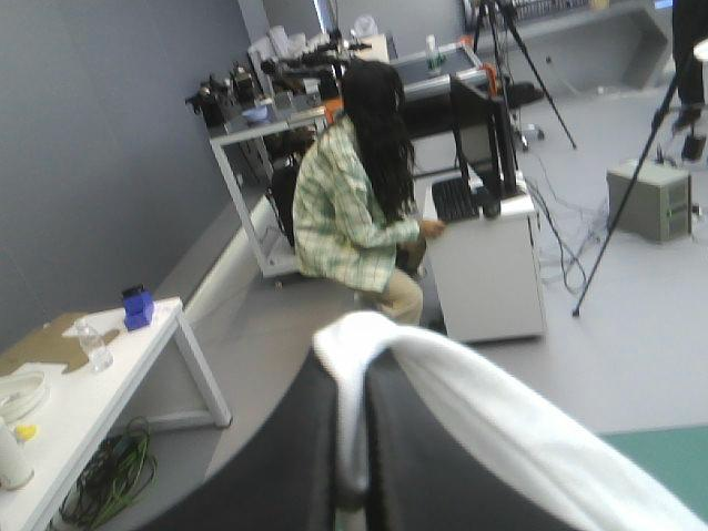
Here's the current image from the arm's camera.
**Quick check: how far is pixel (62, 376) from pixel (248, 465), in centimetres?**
~151.6 centimetres

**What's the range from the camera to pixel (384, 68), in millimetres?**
~1663 millimetres

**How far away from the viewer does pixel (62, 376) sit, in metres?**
~1.389 metres

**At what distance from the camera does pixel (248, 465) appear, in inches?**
~2.9 inches

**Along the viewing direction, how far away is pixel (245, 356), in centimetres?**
~246.8 centimetres

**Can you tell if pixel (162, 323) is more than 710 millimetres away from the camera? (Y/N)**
Y

